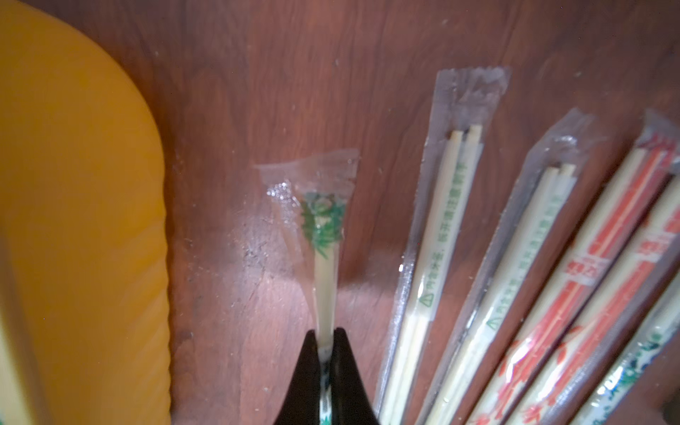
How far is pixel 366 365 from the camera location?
7.5cm

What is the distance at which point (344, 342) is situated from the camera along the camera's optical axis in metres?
0.083

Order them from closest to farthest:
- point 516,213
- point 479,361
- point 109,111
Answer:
point 109,111 < point 516,213 < point 479,361

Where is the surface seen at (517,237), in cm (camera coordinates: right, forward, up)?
(7.6, 9.8, -1.0)

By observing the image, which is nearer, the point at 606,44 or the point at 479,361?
the point at 606,44

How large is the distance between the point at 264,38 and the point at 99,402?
12.1 centimetres

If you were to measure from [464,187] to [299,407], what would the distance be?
8.9 centimetres

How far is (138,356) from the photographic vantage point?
9.2 cm

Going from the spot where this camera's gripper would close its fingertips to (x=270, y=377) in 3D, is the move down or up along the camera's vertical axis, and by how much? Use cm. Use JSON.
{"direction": "down", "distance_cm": 3.5}

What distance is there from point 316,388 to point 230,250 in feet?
0.214

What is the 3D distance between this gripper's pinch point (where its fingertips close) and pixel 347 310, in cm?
2.1

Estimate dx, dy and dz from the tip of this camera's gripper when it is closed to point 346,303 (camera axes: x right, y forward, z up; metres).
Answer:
(0.006, 0.018, 0.009)

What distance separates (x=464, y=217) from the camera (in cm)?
9.8

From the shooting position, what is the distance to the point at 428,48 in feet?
0.265

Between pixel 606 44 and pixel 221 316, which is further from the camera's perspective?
pixel 221 316

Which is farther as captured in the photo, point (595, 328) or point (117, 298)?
point (595, 328)

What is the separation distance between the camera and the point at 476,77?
8.3 cm

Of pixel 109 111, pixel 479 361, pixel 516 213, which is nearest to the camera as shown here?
pixel 109 111

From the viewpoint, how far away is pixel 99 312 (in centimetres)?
6.8

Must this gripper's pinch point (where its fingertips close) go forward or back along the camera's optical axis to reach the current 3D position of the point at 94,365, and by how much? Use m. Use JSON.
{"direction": "back", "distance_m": 0.026}

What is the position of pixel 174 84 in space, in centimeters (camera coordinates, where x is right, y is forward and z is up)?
(-5.8, 8.8, 4.3)

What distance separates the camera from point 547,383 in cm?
11.5

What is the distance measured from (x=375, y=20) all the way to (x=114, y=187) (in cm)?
9.4

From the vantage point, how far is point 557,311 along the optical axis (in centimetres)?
10.4

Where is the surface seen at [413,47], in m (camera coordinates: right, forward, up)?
(0.028, 0.081, 0.052)

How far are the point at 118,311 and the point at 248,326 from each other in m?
0.057
